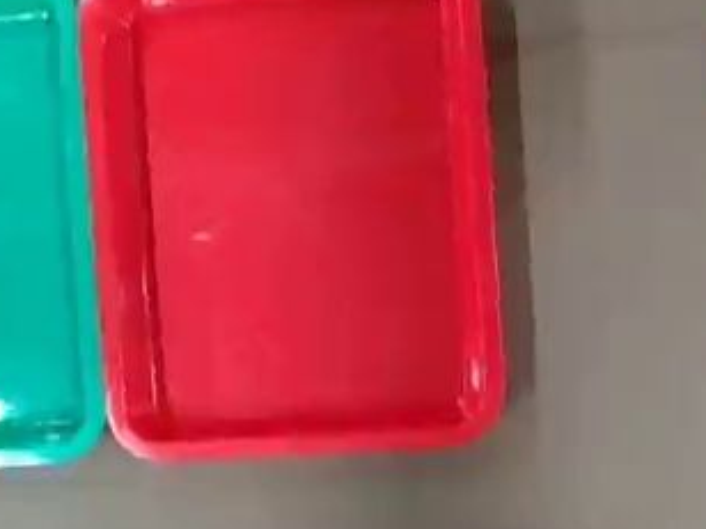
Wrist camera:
Estimate depth: the spot at pixel (299, 193). (in inches) Leave out the unit.
24.2

Could you estimate how far the spot at pixel (28, 257) is from the camera? (in inches) Leave out the unit.
25.0

In this image, is the spot at pixel (691, 85) over 30 inches away from the camera? (yes/no)
No.

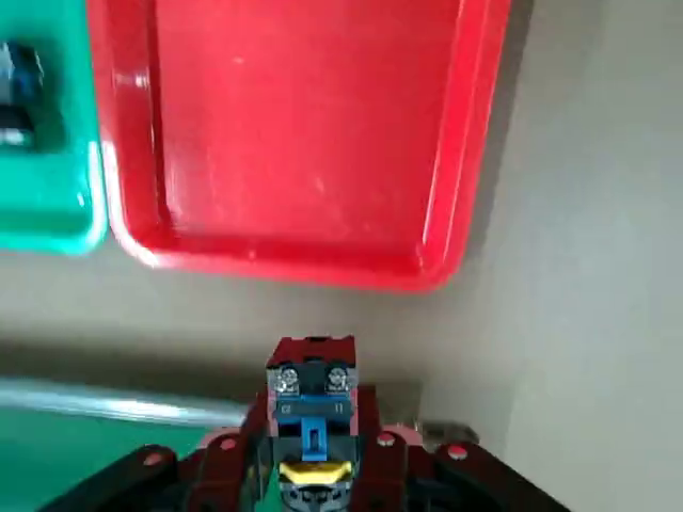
Estimate depth: the spot at pixel (243, 158). (in inches) Leave out the unit.
12.4

Could you estimate how far the spot at pixel (591, 329) is from the camera? (in inches) Leave out the unit.
13.6

In this image, is the spot at pixel (634, 239) over 27 inches away from the camera? (yes/no)
No.

